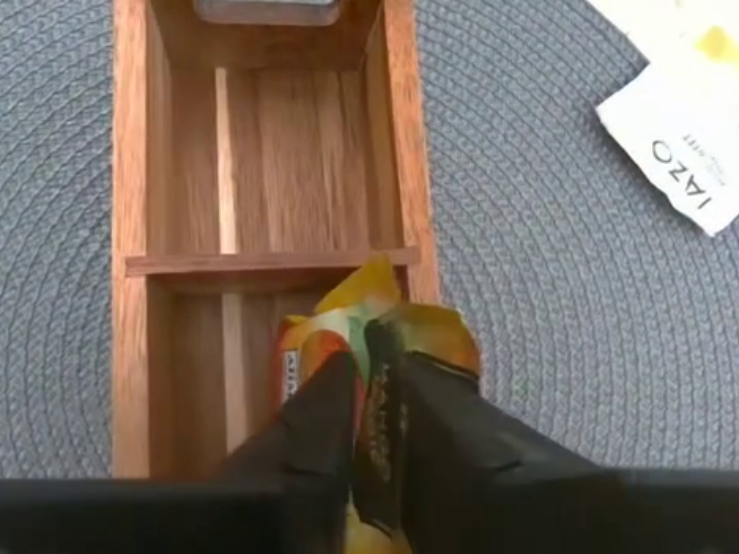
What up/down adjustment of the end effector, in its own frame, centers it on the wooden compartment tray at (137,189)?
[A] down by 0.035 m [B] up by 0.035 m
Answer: B
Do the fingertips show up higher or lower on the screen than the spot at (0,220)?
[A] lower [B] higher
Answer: A
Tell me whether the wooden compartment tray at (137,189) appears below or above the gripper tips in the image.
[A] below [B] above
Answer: B
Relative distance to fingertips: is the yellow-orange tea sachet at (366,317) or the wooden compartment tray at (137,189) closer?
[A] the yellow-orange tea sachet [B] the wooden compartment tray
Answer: A
